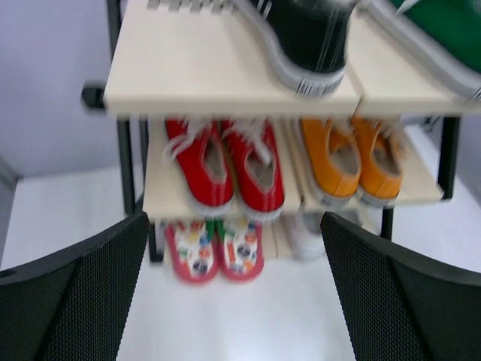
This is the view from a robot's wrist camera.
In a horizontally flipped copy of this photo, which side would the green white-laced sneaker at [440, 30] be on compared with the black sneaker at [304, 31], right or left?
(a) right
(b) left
(b) left
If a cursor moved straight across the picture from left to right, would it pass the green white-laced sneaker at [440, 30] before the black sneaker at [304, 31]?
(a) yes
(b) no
(b) no
